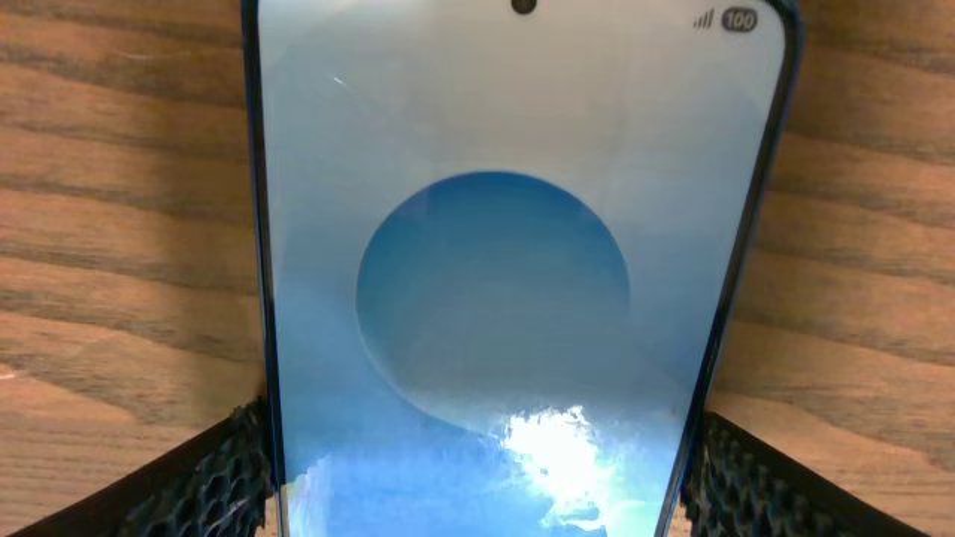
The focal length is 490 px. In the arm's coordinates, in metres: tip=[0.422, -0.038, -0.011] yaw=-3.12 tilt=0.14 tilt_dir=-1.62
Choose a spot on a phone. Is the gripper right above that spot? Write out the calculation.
Phone: at (512, 146)
Where the gripper would land: (476, 440)
Error right in the image: about 0.005 m
Error up in the image: about 0.057 m
Image right, in the arm's axes = (cos(yaw), sin(yaw)) = (cos(-3.12), sin(-3.12)) = (-1.000, -0.022)
Image up, in the arm's axes = (-sin(yaw), cos(yaw)) = (0.022, -1.000)
Move = error right * image right + error up * image up = 0.005 * (-1.000, -0.022) + 0.057 * (0.022, -1.000) = (-0.004, -0.057) m
Goal = tip + move = (0.422, -0.038) + (-0.004, -0.057) = (0.418, -0.095) m
Distance to move = sqrt((-0.004)^2 + (-0.057)^2) = 0.057 m
Lined up (within 0.02 m)? 0.057 >= 0.02, so no
